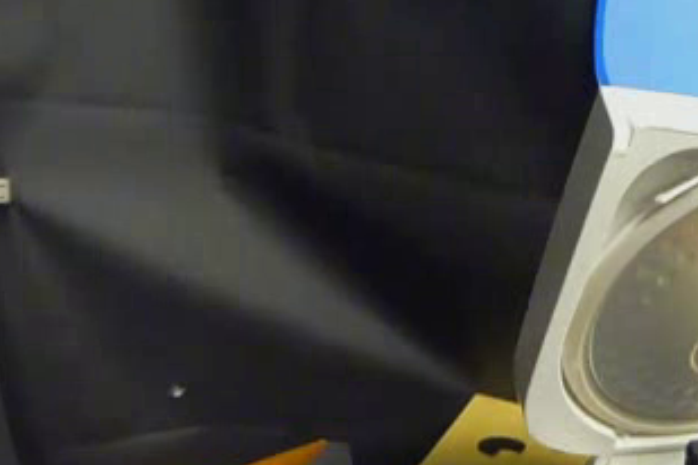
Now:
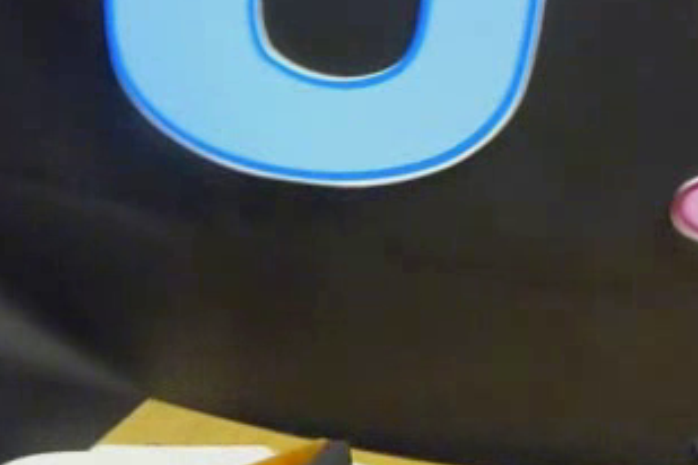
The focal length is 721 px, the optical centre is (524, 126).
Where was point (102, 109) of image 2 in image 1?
[562, 120]
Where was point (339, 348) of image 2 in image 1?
out of view
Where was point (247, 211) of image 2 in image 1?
hidden
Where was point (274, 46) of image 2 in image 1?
out of view
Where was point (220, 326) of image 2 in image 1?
hidden
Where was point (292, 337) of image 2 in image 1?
hidden
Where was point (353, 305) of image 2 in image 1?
out of view
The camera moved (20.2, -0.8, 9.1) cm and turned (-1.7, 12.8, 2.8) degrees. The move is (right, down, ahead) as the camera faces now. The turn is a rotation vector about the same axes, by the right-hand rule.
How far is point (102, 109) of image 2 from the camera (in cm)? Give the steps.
Match in image 1: (562, 120)
Lens distortion: too large to triangulate
Depth by eye ≈ 43.8 cm
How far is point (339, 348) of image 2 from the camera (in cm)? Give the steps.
Match in image 1: out of view, so can't triangulate
Depth by eye ≈ 52.3 cm
